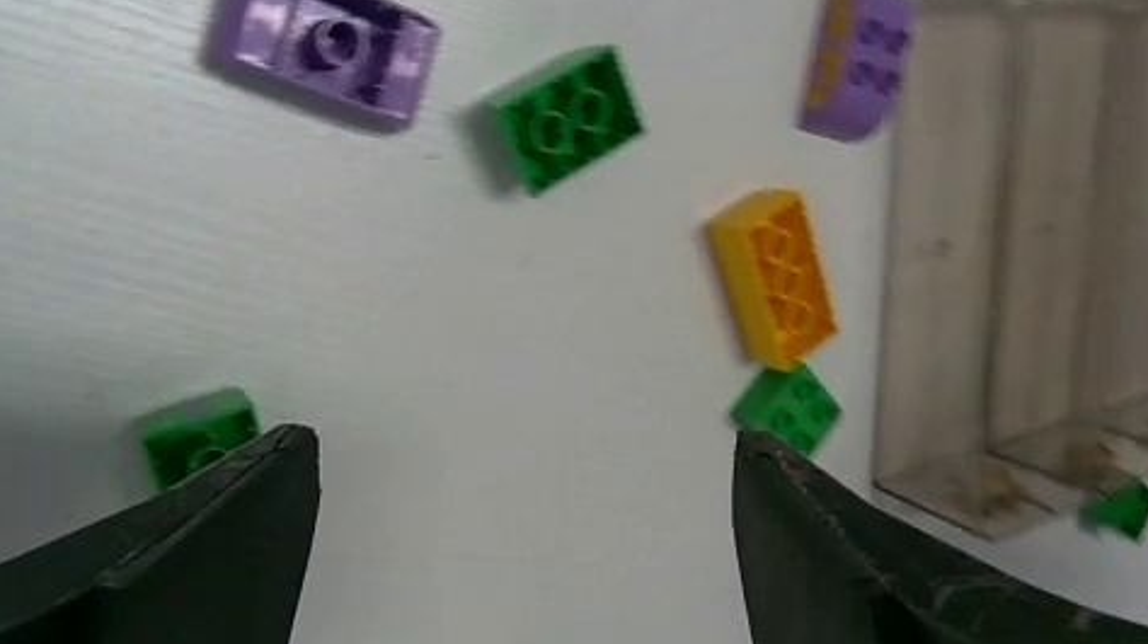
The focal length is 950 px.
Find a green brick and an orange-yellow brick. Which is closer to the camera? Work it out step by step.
Green brick: at (565, 115), depth ≈ 30.7 cm
Orange-yellow brick: at (764, 243), depth ≈ 35.9 cm
Compare the depths: 30.7 < 35.9
Answer: green brick
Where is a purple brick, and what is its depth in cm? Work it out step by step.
Pixel: (296, 25)
Edge pixels: (220, 1), (427, 75)
Size in pixels = √((427 - 220)² + (75 - 1)²) = 220 px
Real size ≈ 6.0 cm
Depth = focal length · real size / size in pixels = 950 · 6.0 / 220 = 25.9 cm
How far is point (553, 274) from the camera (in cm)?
34.0
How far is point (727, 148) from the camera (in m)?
0.37
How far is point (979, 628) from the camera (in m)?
0.07
